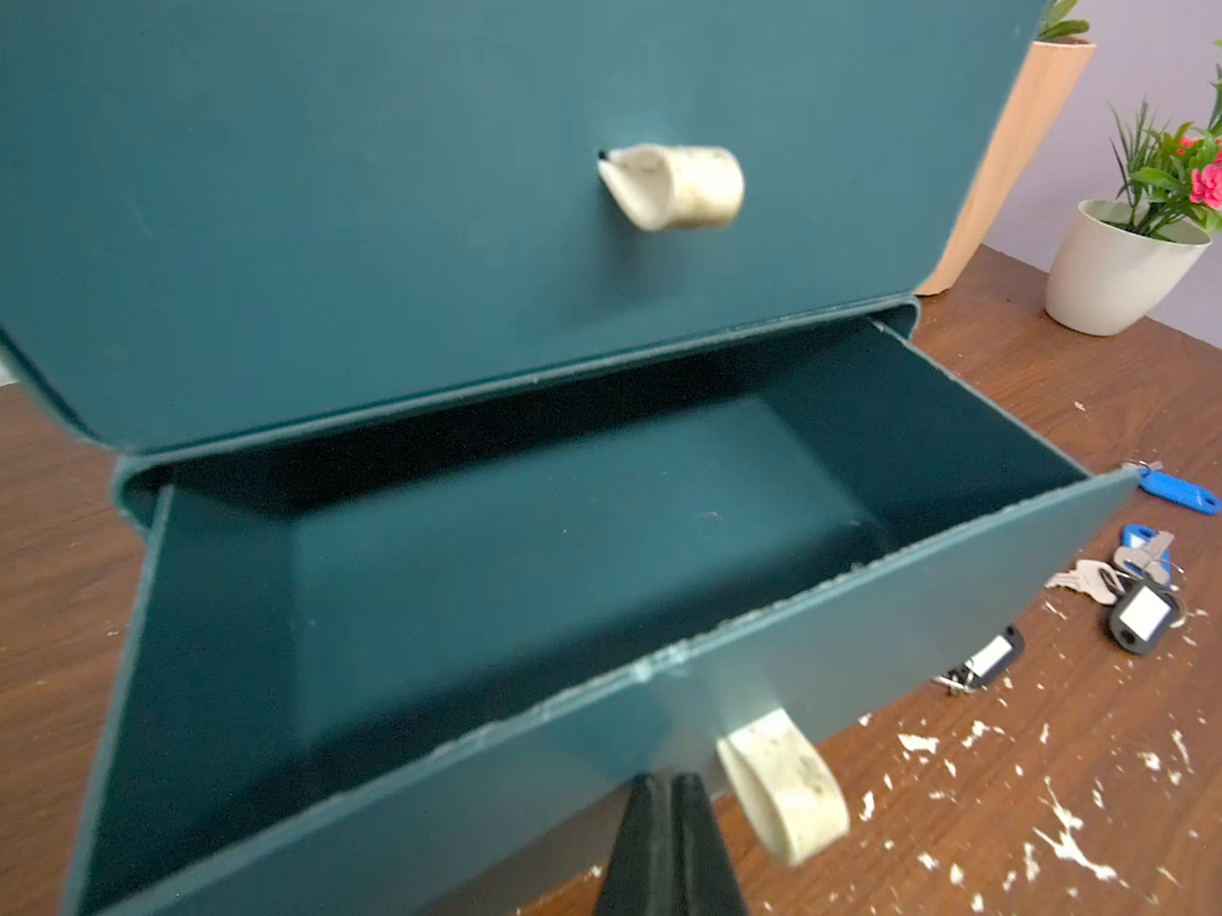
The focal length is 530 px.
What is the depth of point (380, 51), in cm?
7.0
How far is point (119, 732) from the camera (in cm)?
7.6
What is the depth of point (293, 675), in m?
0.132
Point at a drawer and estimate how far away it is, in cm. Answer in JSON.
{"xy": [473, 611], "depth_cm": 14.8}
